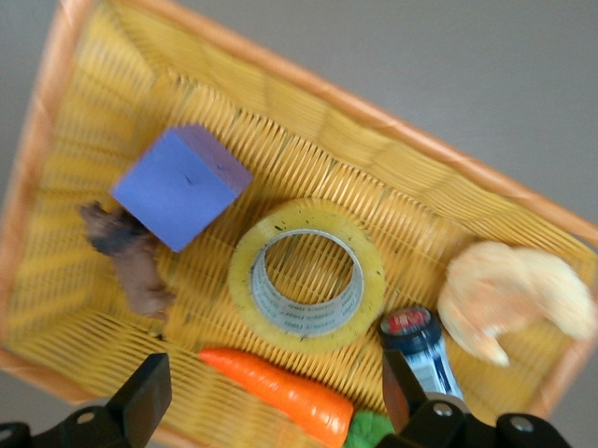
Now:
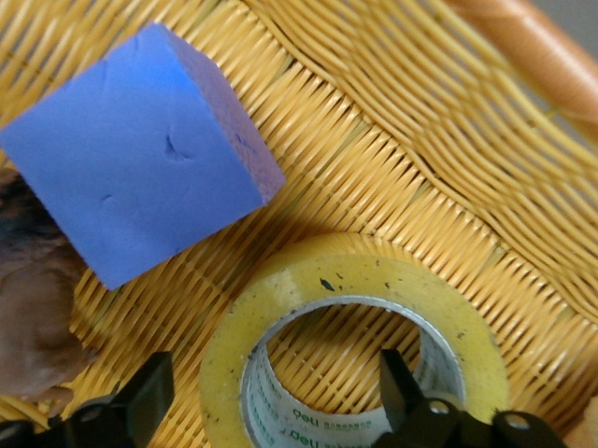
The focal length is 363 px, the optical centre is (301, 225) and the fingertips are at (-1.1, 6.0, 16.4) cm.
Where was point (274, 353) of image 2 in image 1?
[272, 277]
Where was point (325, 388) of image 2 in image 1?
[306, 291]
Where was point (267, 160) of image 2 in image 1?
[238, 171]
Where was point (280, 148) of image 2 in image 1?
[246, 159]
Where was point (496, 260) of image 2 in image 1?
[387, 194]
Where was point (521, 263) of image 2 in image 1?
[401, 193]
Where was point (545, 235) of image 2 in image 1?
[399, 177]
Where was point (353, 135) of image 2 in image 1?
[286, 141]
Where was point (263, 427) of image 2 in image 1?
[268, 309]
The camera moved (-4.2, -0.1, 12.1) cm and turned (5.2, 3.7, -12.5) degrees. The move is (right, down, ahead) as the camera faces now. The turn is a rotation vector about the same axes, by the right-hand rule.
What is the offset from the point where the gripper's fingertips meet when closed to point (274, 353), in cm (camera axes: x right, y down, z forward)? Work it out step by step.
In image 1: (272, 277)
Lens distortion: small
With the camera's turn undone = (272, 277) rotated by (-5.2, -3.7, 12.5) degrees = (233, 301)
Parallax in y = 301 − 353 = -52 px
Pixels from centre = 301 − 225 = 76 px
Depth = (focal length × move down − pixels from centre × move ahead) / parallax = (363 × (-0.1) − 76 × 12.1) / (-52) = (-36.3 − 919.6) / (-52) = -955.9 / (-52) = 18.4 cm
Right of the camera = (x − centre x) × depth / focal length = (274 − 301) × 18.4 / 363 = -1.4 cm
Down from the camera = (y − centre y) × depth / focal length = (353 − 225) × 18.4 / 363 = 6.5 cm
From the fingertips = (right, down, depth) − fingertips = (-1.4, 6.5, 18.4) − (-1.1, 6.0, 16.4) = (-0.3, 0.5, 2.0) cm
If I closed now, would that point be between the fingertips? no
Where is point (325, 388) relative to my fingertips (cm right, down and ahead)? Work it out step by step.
In image 1: (306, 291)
Lens distortion: small
With the camera's turn undone = (306, 291) rotated by (-5.2, -3.7, 12.5) degrees = (264, 323)
Parallax in y = 323 − 388 = -65 px
Pixels from centre = 323 − 225 = 98 px
Depth = (focal length × move down − pixels from centre × move ahead) / parallax = (363 × (-0.1) − 98 × 12.1) / (-65) = (-36.3 − 1185.8) / (-65) = -1222.1 / (-65) = 18.8 cm
Right of the camera = (x − centre x) × depth / focal length = (325 − 301) × 18.8 / 363 = 1.2 cm
Down from the camera = (y − centre y) × depth / focal length = (388 − 225) × 18.8 / 363 = 8.4 cm
From the fingertips = (right, down, depth) − fingertips = (1.2, 8.4, 18.8) − (-1.1, 6.0, 16.4) = (2.3, 2.4, 2.4) cm
If I closed now, would that point be between the fingertips? no
